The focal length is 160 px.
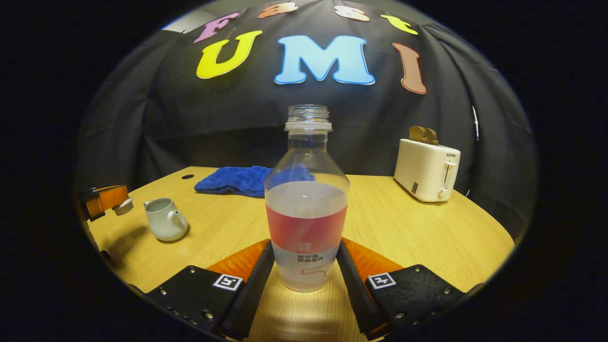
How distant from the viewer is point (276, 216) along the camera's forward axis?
0.091m

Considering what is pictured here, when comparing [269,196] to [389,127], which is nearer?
[269,196]

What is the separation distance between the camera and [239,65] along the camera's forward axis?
44.3 cm

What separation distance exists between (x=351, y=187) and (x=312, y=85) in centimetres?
40.3

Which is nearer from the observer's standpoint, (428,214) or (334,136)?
(428,214)

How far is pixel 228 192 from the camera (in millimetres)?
382

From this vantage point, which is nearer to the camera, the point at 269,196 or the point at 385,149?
the point at 269,196

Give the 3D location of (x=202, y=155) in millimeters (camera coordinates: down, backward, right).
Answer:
(-81, -595, -459)

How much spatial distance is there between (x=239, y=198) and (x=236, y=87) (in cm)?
47.0

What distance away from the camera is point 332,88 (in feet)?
1.490

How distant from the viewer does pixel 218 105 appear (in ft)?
1.672

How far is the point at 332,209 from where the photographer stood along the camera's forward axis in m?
0.088

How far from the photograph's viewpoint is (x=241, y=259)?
9.4cm

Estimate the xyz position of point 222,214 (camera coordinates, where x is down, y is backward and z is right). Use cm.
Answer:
(10.3, -28.2, -17.0)

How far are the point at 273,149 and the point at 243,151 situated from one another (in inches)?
4.87

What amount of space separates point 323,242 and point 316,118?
0.300 ft

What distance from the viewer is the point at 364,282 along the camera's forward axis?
0.065 metres
